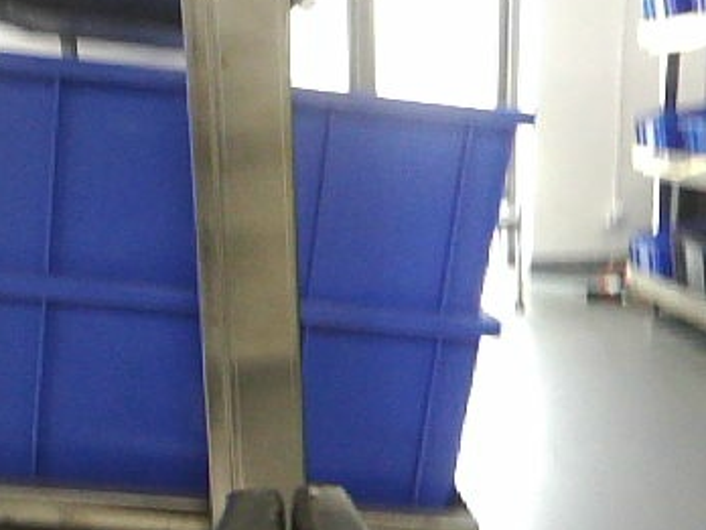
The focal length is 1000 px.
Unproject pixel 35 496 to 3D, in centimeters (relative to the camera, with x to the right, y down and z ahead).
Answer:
(-22.5, 16.5, 70.3)

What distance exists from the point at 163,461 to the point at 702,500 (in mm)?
2173

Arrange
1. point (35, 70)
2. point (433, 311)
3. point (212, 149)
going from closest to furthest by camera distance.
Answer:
1. point (212, 149)
2. point (35, 70)
3. point (433, 311)

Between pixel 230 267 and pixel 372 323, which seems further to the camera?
pixel 372 323

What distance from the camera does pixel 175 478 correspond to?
0.760 metres

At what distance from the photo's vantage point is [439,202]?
0.774 meters

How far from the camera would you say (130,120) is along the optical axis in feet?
2.379

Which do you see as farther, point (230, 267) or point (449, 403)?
point (449, 403)

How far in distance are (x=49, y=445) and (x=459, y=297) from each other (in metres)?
0.333

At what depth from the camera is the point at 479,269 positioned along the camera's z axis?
0.778 metres

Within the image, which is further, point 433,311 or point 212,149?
point 433,311

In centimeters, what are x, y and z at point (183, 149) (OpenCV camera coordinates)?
(-12.2, -8.4, 73.1)

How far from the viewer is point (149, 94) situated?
28.55 inches

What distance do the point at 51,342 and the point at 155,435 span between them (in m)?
0.105

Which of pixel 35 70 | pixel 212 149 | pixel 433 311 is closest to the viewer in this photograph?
pixel 212 149

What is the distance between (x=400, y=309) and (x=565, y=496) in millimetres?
2031

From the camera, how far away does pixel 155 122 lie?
727 mm

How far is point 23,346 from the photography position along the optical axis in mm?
736

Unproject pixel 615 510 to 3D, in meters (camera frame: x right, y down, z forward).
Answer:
(0.660, 0.619, 2.564)

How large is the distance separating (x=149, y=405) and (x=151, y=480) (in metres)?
0.060

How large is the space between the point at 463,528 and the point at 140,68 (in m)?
0.411

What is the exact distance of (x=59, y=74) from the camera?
2.331 ft

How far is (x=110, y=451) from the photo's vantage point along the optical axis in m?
0.753
